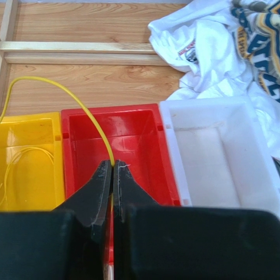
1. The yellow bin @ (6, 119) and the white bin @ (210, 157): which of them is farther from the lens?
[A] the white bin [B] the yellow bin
[A] the white bin
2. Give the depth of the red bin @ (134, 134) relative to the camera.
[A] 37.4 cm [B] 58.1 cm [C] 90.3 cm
[A] 37.4 cm
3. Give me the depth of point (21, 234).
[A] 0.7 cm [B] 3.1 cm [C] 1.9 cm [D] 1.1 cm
[B] 3.1 cm
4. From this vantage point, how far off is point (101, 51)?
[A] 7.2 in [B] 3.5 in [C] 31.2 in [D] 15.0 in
[D] 15.0 in
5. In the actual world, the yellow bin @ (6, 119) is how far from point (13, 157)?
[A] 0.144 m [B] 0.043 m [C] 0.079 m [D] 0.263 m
[C] 0.079 m
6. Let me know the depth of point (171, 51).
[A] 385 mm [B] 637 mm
[A] 385 mm
